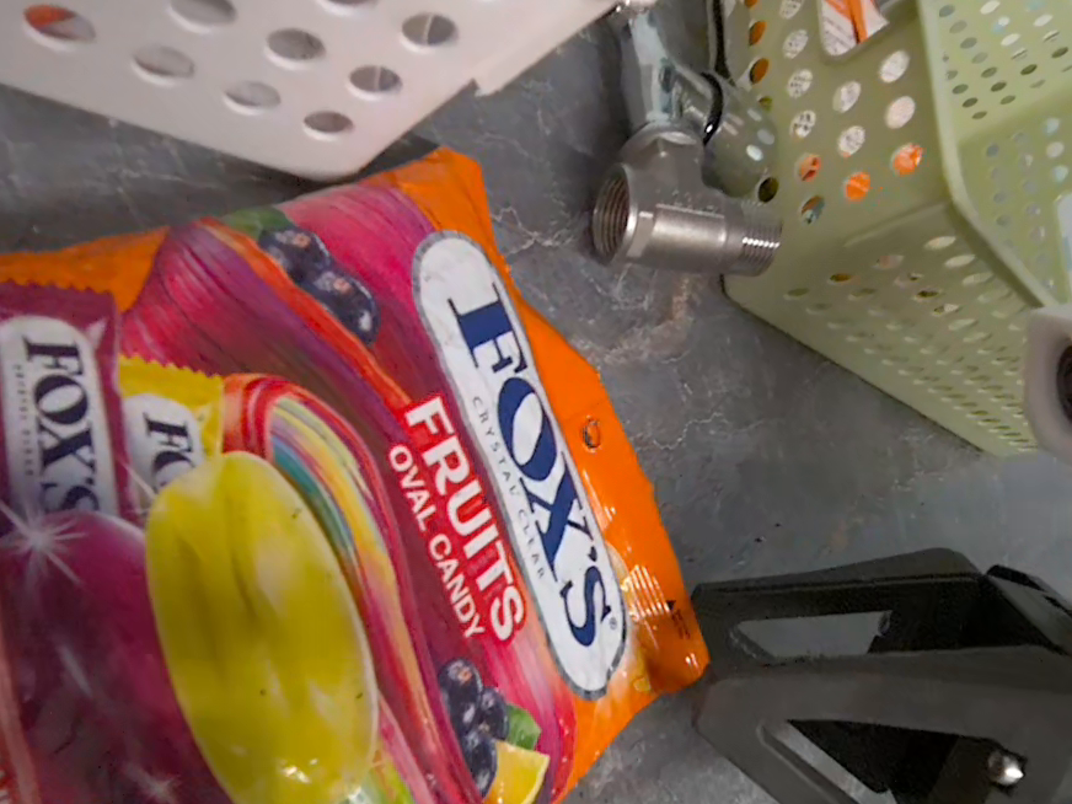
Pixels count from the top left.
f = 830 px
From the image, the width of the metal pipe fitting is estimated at 5.0 centimeters.
